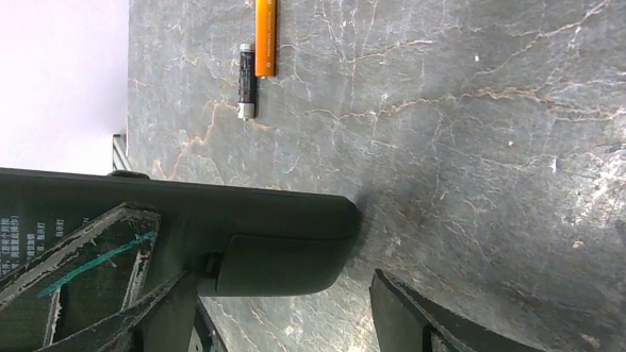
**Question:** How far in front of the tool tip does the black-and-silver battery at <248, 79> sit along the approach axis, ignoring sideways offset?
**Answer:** 139 mm

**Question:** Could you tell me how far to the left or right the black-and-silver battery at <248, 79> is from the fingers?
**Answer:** left by 19 mm

